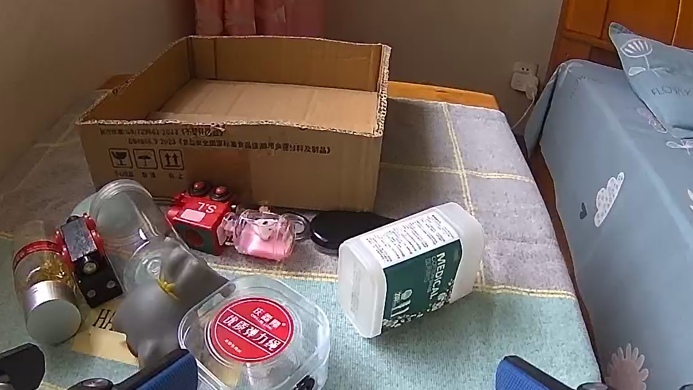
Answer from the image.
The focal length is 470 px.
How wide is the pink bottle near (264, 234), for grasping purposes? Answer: 4.6 centimetres
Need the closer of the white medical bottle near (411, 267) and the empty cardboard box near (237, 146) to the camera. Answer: The white medical bottle
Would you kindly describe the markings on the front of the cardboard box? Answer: It has printed text and a row of square handling symbols, including a glass, an umbrella and upward arrows.
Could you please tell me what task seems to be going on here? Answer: It looks like the gripper is about to pick up the assorted items and put them in the cardboard box.
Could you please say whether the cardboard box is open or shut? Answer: The cardboard box is open at the top.
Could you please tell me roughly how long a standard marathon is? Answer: A standard marathon is about 42.2 kilometres long.
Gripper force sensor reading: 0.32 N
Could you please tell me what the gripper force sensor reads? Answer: It reads 0.32 N.
